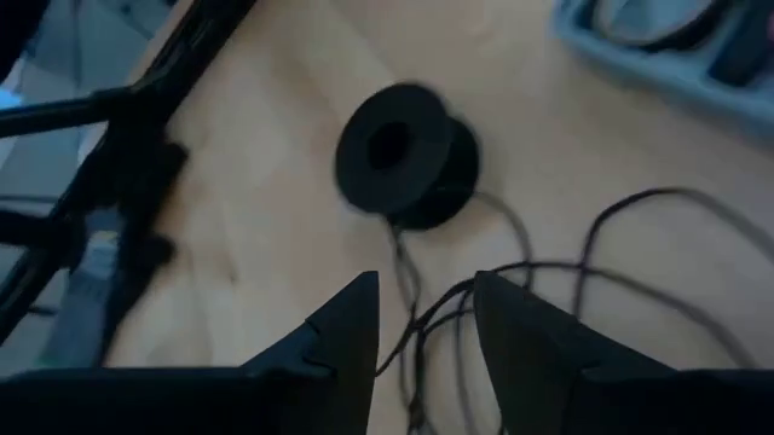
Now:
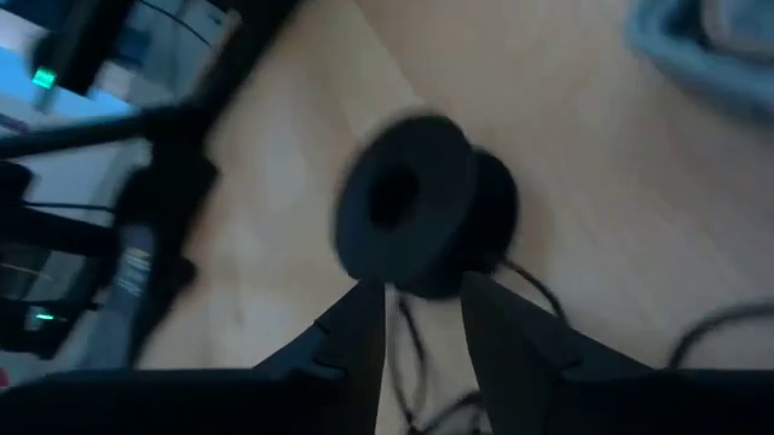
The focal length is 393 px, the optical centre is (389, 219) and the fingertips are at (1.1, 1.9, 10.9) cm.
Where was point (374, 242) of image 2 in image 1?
[372, 181]
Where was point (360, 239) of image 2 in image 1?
[360, 179]
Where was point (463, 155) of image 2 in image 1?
[441, 114]
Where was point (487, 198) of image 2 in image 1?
[460, 149]
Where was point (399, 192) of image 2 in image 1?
[390, 142]
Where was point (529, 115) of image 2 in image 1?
[483, 85]
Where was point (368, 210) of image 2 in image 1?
[367, 155]
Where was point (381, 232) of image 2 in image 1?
[378, 173]
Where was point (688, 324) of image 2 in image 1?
[600, 214]
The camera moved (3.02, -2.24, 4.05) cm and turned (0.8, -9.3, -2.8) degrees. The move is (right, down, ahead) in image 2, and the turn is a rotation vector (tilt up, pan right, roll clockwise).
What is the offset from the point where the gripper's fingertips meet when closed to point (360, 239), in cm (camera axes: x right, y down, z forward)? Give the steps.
In image 1: (360, 179)
Lens distortion: small
Corrected for the turn = (360, 179) rotated by (-0.8, 9.3, 2.8) degrees = (426, 185)
Disparity in x = 426 - 360 = 66 px
Pixels from centre = 426 - 389 = 37 px
Depth = (focal length × move right - pixels from centre × move ahead) / disparity = (393 × 3.02 - 37 × 4.05) / 66 = (1186.86 - 149.85) / 66 = 1037.01 / 66 = 15.7 cm
Right of the camera = (x - centre x) × depth / focal length = (360 - 389) × 15.7 / 393 = -1.2 cm
Down from the camera = (y - centre y) × depth / focal length = (239 - 219) × 15.7 / 393 = 0.8 cm
Offset = (right, down, depth) - fingertips = (-1.2, 0.8, 15.7) - (1.1, 1.9, 10.9) = (-2.3, -1.1, 4.8) cm
Between the fingers? no
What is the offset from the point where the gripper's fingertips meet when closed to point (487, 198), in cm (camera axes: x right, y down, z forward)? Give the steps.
In image 1: (460, 149)
Lens distortion: small
Corrected for the turn = (460, 149) rotated by (-0.8, 9.3, 2.8) degrees = (532, 157)
Disparity in x = 532 - 487 = 45 px
Pixels from centre = 532 - 389 = 143 px
Depth = (focal length × move right - pixels from centre × move ahead) / disparity = (393 × 3.02 - 143 × 4.05) / 45 = (1186.86 - 579.15) / 45 = 607.71 / 45 = 13.5 cm
Right of the camera = (x - centre x) × depth / focal length = (487 - 389) × 13.5 / 393 = 3.4 cm
Down from the camera = (y - centre y) × depth / focal length = (198 - 219) × 13.5 / 393 = -0.7 cm
Offset = (right, down, depth) - fingertips = (3.4, -0.7, 13.5) - (1.1, 1.9, 10.9) = (2.3, -2.6, 2.6) cm
Between the fingers? no
